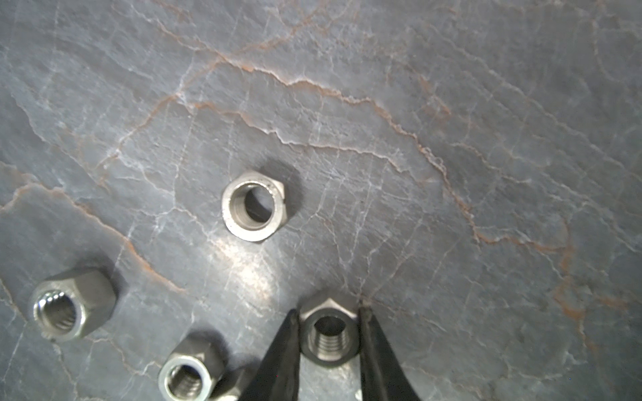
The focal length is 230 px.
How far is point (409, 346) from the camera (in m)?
0.096
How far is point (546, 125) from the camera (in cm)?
8.8
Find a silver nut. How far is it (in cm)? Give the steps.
Position in the image: (192, 368)
Edge pixels: (167, 359), (214, 385)
Apparent size = √((214 - 167)² + (385 - 359)²) = 54 px
Actual size ≈ 2.1 cm
Depth = focal length · actual size / apparent size = 230 · 2.1 / 54 = 8.9 cm
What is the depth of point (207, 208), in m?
0.095
